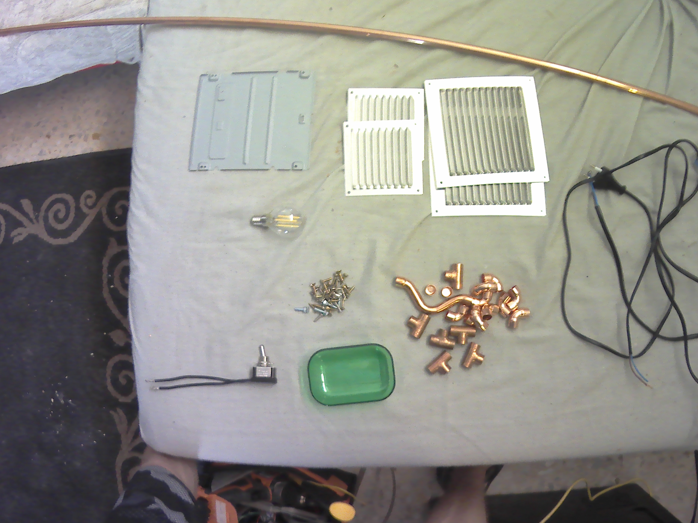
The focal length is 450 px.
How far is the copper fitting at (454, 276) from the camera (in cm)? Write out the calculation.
Edge pixels: (455, 263), (455, 290)
Real span ≈ 3.9 cm
Apparent span = 290 - 263 = 27 px
Distance = focal length · real span / apparent span = 450 · 3.9 / 27 = 65.0 cm
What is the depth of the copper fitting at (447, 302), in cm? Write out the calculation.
Edge pixels: (394, 279), (480, 303)
Real span ≈ 12.7 cm
Apparent span = √((480 - 394)² + (303 - 279)²) = 89 px
Distance = focal length · real span / apparent span = 450 · 12.7 / 89 = 64.2 cm
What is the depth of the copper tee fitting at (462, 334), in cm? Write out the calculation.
Edge pixels: (449, 332), (476, 332)
Real span ≈ 3.9 cm
Apparent span = 476 - 449 = 27 px
Distance = focal length · real span / apparent span = 450 · 3.9 / 27 = 65.0 cm
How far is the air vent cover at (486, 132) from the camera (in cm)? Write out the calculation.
Edge pixels: (429, 132), (542, 132)
Real span ≈ 17.1 cm
Apparent span = 542 - 429 = 113 px
Distance = focal length · real span / apparent span = 450 · 17.1 / 113 = 68.1 cm
